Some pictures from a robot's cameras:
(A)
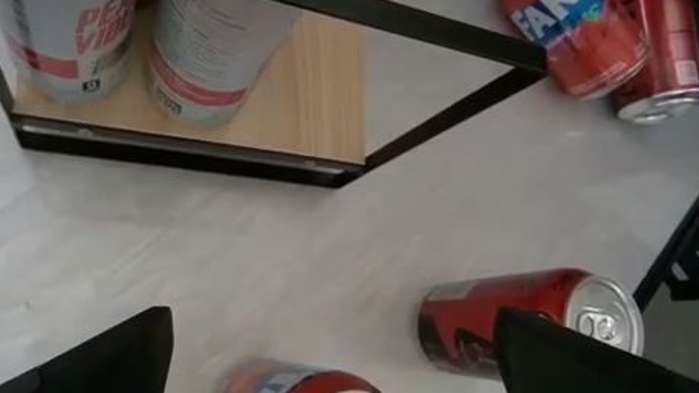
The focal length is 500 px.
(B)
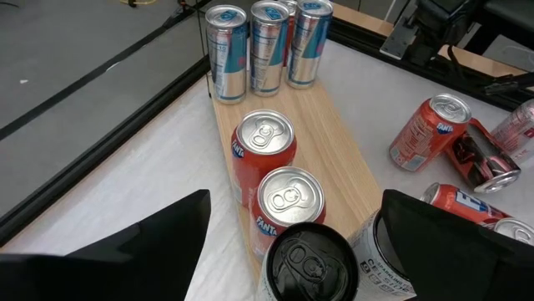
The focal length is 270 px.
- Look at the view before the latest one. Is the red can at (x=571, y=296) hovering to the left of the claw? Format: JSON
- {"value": false}
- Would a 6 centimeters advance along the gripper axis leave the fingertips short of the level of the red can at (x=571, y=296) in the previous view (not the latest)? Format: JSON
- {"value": true}
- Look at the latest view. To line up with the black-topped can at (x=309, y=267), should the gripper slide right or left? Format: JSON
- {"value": "right"}
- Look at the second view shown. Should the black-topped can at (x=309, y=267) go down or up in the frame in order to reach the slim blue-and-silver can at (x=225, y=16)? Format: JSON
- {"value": "up"}
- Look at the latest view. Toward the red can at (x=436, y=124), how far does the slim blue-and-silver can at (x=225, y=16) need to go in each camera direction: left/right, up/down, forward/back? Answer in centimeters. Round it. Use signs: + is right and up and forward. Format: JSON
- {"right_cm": 28, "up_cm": -13, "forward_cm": 2}
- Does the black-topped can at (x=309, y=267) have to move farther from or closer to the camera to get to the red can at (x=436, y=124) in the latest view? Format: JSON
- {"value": "farther"}
